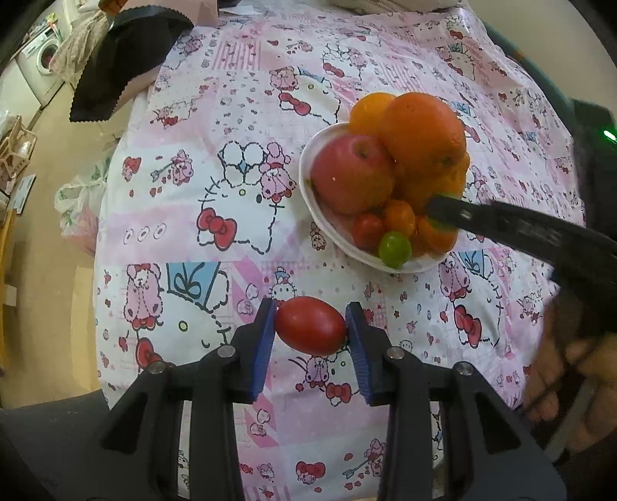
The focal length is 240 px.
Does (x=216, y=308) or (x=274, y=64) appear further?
(x=274, y=64)

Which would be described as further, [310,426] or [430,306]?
[430,306]

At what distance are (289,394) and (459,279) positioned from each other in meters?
0.223

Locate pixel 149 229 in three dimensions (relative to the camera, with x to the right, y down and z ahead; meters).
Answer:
(-0.159, -0.017, 0.196)

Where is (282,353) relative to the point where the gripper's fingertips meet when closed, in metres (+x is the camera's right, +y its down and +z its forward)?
(-0.023, 0.055, 0.054)

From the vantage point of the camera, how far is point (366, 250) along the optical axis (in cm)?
21.8

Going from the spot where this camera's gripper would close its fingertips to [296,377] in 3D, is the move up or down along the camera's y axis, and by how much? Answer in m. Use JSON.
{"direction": "down", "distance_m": 0.076}

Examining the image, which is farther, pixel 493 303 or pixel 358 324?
pixel 493 303

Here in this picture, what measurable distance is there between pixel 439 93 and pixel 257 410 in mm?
599

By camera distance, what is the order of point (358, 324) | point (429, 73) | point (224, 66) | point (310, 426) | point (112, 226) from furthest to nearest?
point (429, 73), point (224, 66), point (112, 226), point (310, 426), point (358, 324)

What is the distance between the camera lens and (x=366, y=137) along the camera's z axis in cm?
20.0

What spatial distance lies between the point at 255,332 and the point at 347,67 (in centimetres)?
47.1

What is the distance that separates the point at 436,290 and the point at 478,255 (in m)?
0.099

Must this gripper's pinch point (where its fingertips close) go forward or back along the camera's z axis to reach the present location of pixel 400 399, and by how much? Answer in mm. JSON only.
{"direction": "back", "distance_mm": 76}

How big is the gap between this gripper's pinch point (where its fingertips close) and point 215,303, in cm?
9.9

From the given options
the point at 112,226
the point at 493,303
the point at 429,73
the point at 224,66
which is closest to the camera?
the point at 112,226

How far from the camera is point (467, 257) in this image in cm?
26.2

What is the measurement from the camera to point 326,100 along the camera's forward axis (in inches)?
11.69

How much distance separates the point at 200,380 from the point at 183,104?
339mm

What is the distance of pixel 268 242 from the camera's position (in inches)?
8.38

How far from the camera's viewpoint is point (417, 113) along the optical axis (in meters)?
0.144

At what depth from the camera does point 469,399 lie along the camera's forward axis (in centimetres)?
4.8

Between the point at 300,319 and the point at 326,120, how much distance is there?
27.1cm

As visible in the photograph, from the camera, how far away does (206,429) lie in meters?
0.043

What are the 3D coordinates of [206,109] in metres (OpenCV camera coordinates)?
(-0.137, -0.182, 0.254)

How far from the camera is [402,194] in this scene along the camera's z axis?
9.05 inches

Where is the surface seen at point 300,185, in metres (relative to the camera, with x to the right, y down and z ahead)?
(-0.009, -0.058, 0.220)
